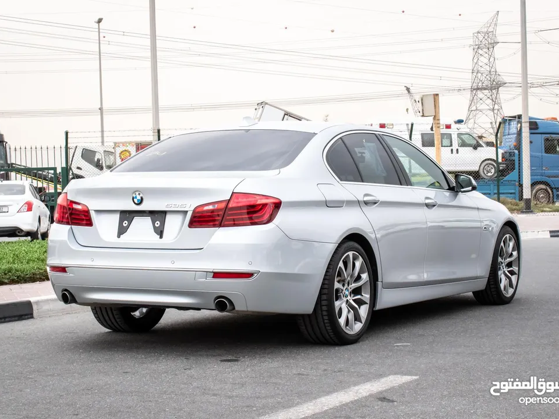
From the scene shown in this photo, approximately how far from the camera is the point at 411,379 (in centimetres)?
488

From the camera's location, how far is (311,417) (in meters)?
4.09

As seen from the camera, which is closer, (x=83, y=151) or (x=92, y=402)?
(x=92, y=402)

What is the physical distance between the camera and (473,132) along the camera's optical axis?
31.1 metres

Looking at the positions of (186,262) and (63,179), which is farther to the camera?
(63,179)

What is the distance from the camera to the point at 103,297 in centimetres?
570

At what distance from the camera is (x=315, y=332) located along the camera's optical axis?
585cm

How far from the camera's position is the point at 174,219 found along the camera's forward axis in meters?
5.57

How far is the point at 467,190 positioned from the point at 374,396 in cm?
347

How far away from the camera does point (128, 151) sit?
69.2ft

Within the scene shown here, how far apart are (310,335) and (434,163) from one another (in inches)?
92.5

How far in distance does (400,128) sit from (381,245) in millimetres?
25732

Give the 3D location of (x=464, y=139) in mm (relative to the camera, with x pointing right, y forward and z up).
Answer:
(6522, 31113, 2455)

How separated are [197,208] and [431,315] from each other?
2.88 metres

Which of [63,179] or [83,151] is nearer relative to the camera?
[63,179]

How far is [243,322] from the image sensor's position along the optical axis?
23.7ft

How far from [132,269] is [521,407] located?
8.32 feet

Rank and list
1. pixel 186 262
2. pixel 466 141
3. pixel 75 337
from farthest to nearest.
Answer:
pixel 466 141 > pixel 75 337 > pixel 186 262

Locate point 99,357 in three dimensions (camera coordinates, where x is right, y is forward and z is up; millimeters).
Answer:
(-1188, 5798, -976)

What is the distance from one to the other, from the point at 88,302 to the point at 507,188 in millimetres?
24098

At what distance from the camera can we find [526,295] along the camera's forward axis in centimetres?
879

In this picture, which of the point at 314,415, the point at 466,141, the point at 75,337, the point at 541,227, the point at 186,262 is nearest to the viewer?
the point at 314,415

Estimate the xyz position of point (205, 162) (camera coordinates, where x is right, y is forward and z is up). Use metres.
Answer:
(-0.51, 6.04, 0.33)
